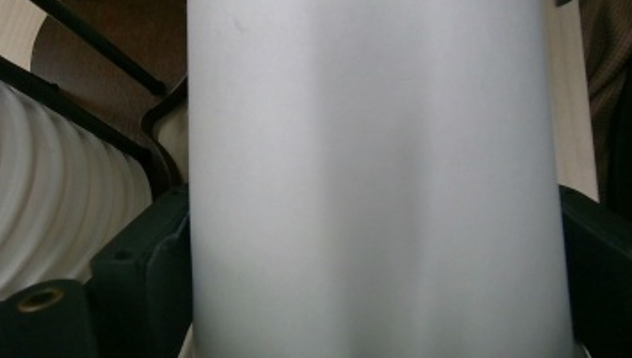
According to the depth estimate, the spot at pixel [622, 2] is 24.2 cm from the camera.
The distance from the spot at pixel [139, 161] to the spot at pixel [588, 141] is 20.8 cm.
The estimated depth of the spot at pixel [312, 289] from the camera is 5.4 cm.
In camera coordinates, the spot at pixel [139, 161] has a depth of 19.0 cm.
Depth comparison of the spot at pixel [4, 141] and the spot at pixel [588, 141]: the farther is the spot at pixel [588, 141].
